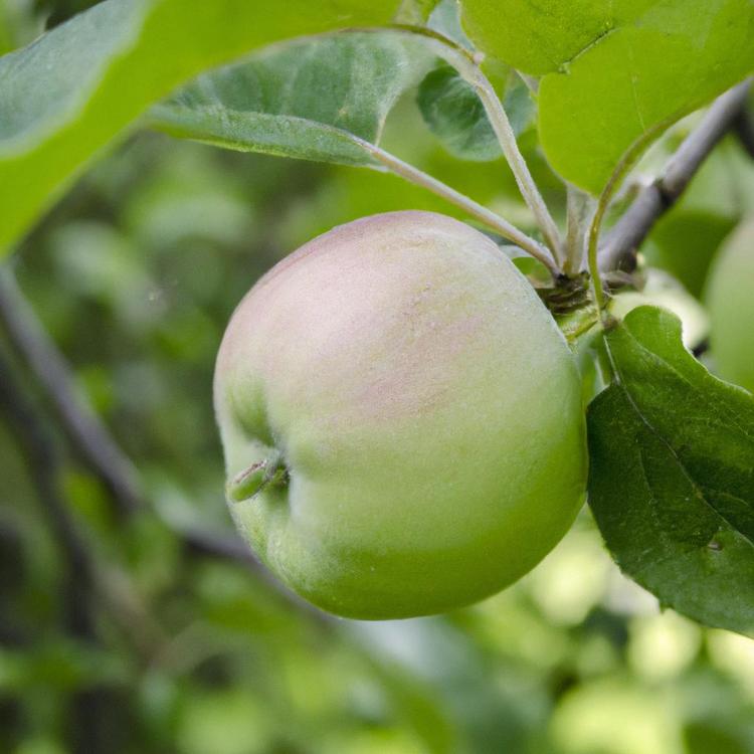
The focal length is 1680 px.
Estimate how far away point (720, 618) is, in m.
0.254
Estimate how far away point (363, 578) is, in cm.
24.5
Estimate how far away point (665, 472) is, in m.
0.261
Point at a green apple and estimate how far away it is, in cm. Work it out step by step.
Pixel: (399, 420)
Endpoints: (372, 218), (426, 613)
Span in the image = √((426 − 372)² + (613 − 218)²) = 399 px
Actual span ≈ 5.8 cm
Depth = focal length × actual span ÷ span in the image = 1680 × 5.8 ÷ 399 = 24.4 cm
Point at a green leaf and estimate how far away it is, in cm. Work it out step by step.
Pixel: (301, 97)
Endpoints: (156, 125), (429, 64)
Span in the image = √((429 − 156)² + (125 − 64)²) = 280 px
Actual span ≈ 4.6 cm
Depth = focal length × actual span ÷ span in the image = 1680 × 4.6 ÷ 280 = 27.6 cm
